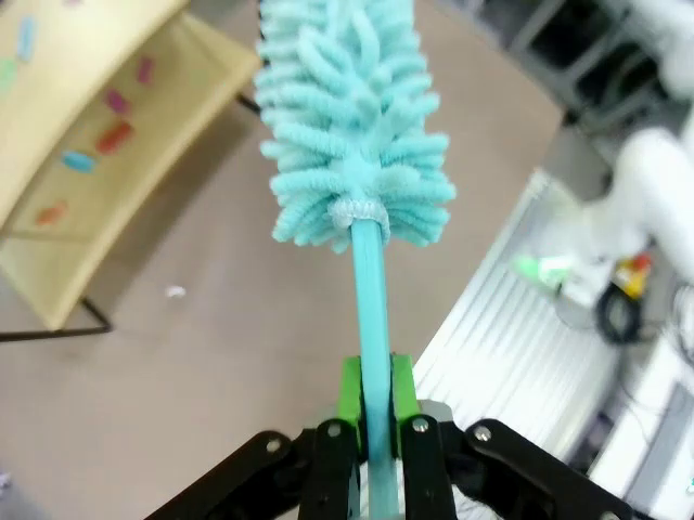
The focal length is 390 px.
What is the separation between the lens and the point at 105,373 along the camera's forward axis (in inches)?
19.69

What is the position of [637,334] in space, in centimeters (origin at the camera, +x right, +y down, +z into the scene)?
(70.2, 16.6, 77.0)

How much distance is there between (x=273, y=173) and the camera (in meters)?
0.571

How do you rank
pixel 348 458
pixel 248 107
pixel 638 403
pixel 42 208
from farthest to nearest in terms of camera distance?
pixel 638 403
pixel 248 107
pixel 42 208
pixel 348 458

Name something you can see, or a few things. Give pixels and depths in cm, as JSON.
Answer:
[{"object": "shelf", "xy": [65, 217], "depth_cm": 36.6}, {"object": "duster", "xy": [352, 130], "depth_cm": 12.7}]

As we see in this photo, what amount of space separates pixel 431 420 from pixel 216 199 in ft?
1.711

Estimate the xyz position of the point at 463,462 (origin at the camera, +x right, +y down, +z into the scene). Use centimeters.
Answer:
(3.1, 5.3, 9.4)

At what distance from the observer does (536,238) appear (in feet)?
2.475

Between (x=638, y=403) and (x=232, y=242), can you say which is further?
(x=638, y=403)

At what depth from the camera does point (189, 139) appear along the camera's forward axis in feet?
1.299

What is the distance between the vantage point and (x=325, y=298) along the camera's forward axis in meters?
0.561

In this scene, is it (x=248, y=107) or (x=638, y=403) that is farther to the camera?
(x=638, y=403)

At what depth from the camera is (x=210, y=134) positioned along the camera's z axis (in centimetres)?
56.4

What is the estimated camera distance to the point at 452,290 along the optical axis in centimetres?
59.0

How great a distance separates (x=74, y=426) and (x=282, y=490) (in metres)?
0.600

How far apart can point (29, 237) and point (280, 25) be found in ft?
1.379

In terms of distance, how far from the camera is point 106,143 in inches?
15.03

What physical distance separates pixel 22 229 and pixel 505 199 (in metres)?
0.714
